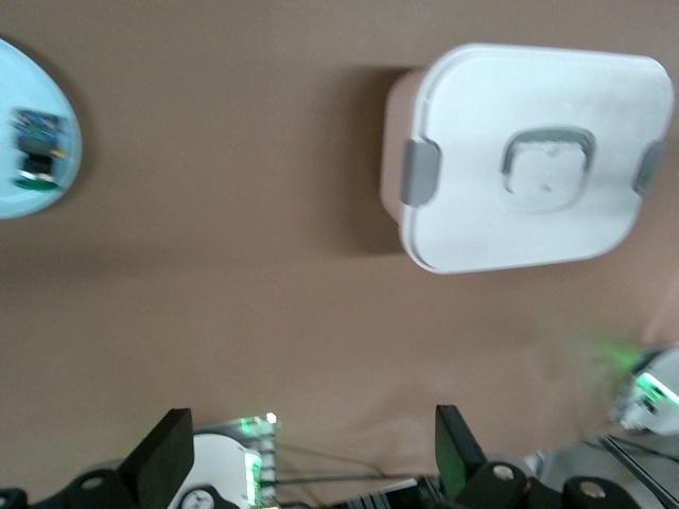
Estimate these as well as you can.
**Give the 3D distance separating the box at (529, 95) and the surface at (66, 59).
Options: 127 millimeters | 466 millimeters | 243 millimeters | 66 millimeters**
466 millimeters

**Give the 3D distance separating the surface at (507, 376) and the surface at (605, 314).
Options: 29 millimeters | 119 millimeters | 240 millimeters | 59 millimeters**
240 millimeters

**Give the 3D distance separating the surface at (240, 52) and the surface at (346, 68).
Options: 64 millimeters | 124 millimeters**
124 millimeters

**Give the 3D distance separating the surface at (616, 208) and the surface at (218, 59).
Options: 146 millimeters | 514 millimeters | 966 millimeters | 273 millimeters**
514 millimeters

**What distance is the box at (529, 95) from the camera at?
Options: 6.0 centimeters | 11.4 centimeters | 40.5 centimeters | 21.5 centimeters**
40.5 centimeters

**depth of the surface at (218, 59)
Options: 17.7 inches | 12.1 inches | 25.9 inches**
17.7 inches

